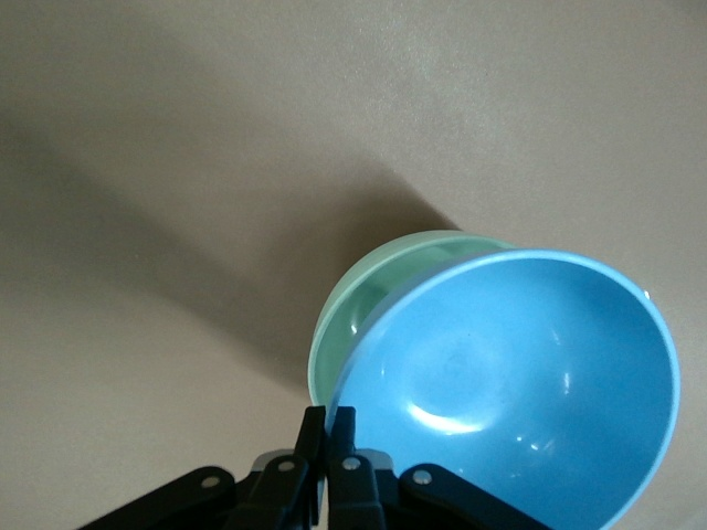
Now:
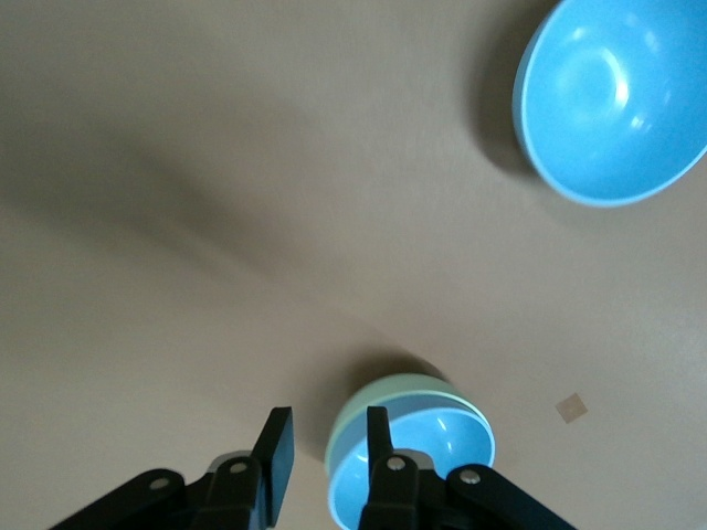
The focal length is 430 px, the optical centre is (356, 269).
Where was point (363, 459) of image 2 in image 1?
[365, 372]
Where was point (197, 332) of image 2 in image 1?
[84, 151]
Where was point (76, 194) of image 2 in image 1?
out of view
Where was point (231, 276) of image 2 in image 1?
[145, 40]
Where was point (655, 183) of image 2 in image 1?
out of view
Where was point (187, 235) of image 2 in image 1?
out of view
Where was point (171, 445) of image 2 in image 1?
[47, 362]
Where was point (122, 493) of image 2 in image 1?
on the gripper
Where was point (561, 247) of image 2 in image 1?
[668, 49]
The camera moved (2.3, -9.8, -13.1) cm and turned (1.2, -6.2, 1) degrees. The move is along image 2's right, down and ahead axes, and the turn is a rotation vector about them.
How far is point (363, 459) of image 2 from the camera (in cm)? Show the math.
In image 1: (365, 372)
Lens distortion: small
With the camera's turn undone = (365, 372) rotated by (-1.2, 6.2, -1) degrees = (414, 382)
Shift in y = 382 - 459 = -77 px
Pixels from centre = 382 - 269 = 113 px
Depth = (focal length * move down - pixels from centre * move ahead) / shift = (430 * (-9.8) - 113 * (-13.1)) / (-77) = (-4214 - (-1480.3)) / (-77) = -2733.7 / (-77) = 35.5 cm
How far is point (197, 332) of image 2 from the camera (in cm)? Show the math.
In image 1: (84, 151)
Lens distortion: small
With the camera's turn undone = (84, 151) rotated by (-1.2, 6.2, -1) degrees = (145, 171)
Shift in y = 171 - 332 = -161 px
Pixels from centre = 171 - 269 = -98 px
Depth = (focal length * move down - pixels from centre * move ahead) / shift = (430 * (-9.8) - (-98) * (-13.1)) / (-161) = (-4214 - 1283.8) / (-161) = -5497.8 / (-161) = 34.1 cm
